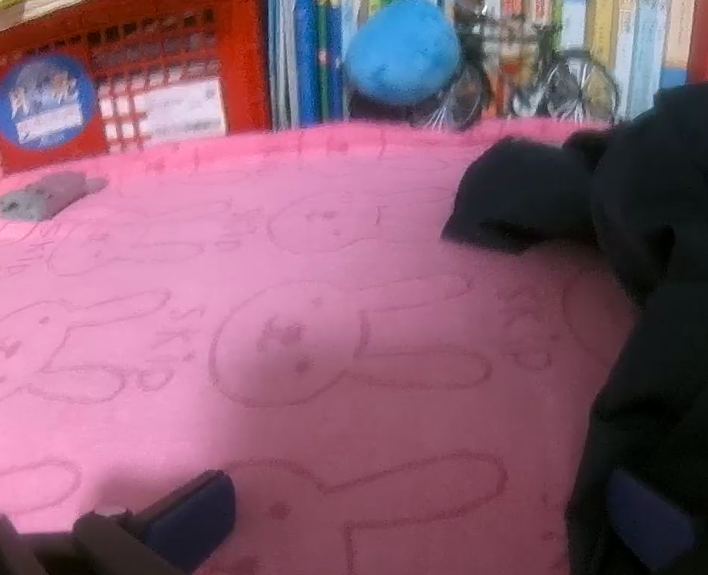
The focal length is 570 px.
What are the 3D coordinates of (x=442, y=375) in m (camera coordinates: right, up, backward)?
(0.029, -0.029, -0.188)

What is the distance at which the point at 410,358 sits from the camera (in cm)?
19.6

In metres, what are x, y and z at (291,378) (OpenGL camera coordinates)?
(-0.022, -0.030, -0.192)

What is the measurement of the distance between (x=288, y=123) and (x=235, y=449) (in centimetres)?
28.3

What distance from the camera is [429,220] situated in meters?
0.281

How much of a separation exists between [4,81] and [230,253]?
0.928ft

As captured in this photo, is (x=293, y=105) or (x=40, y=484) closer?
(x=40, y=484)

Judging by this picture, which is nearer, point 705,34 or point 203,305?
point 203,305

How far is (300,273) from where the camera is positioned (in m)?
0.248

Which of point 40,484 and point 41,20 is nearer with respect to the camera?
point 40,484

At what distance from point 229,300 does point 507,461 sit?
13.3 cm

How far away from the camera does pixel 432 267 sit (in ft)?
0.800

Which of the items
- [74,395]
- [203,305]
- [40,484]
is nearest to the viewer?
[40,484]

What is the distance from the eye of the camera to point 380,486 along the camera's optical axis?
151 mm

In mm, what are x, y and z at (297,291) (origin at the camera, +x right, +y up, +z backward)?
(-23, -2, -235)

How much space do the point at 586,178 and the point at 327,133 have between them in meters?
0.201

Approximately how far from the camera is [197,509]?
11.4 cm

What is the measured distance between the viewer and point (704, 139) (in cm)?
13.1

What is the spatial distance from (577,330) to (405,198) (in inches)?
5.18

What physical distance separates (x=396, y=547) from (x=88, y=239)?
24.8 centimetres

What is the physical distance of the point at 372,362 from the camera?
196 mm

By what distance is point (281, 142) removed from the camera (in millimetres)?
374

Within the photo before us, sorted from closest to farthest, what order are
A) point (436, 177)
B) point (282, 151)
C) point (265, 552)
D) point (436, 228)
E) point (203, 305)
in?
1. point (265, 552)
2. point (203, 305)
3. point (436, 228)
4. point (436, 177)
5. point (282, 151)
